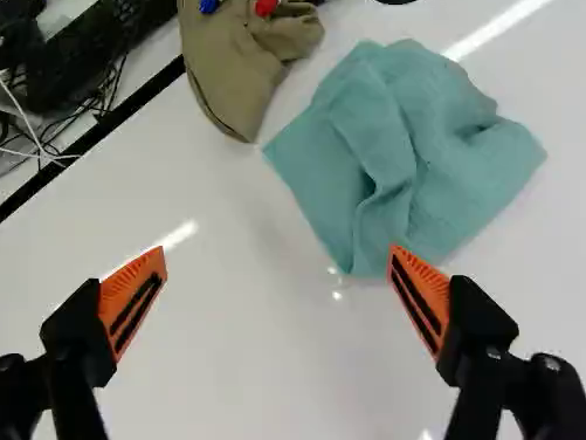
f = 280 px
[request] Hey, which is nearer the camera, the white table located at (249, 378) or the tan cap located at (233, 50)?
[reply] The white table is the nearer one.
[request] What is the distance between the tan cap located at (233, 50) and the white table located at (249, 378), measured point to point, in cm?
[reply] Looks like 40.3cm.
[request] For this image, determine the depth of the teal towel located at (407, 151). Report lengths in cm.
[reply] The camera is 26.5cm from the teal towel located at (407, 151).
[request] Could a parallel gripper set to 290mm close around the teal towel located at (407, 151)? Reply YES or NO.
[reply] YES
